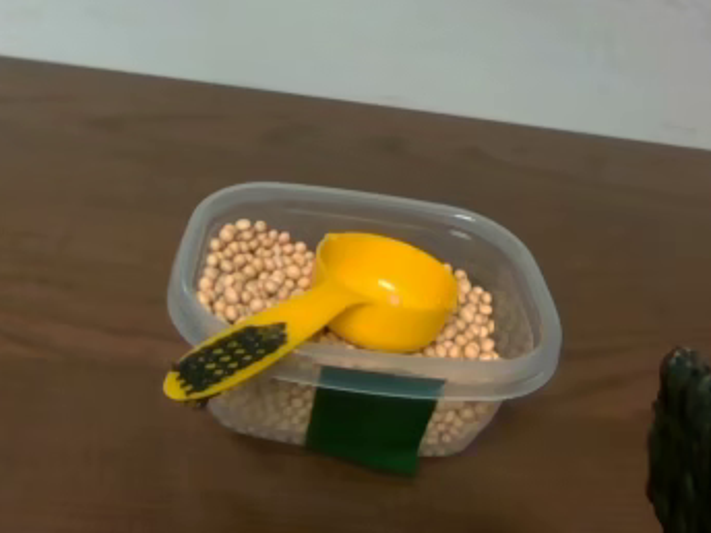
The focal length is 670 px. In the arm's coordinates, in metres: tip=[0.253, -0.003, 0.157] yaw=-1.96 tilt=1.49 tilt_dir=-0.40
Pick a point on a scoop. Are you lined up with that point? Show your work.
Scoop: pixel (383, 294)
Going straight down, the gripper lands: below the image
Error right in the image ≈ 0.042 m
Error up in the image ≈ 0.163 m
Image right, in the arm's axes = (cos(yaw), sin(yaw)) = (cos(-1.96), sin(-1.96)) = (-0.379, -0.925)
Image up, in the arm's axes = (-sin(yaw), cos(yaw)) = (0.925, -0.379)
Move = error right · image right + error up · image up = 0.042 · (-0.379, -0.925) + 0.163 · (0.925, -0.379) = (0.135, -0.101) m
Target = tip + move = (0.253, -0.003) + (0.135, -0.101) = (0.388, -0.104) m
Length of the move = √(0.135² + (-0.101)²) = 0.169 m
Lined up (within 0.02 m)? 0.169 ≥ 0.02, so no
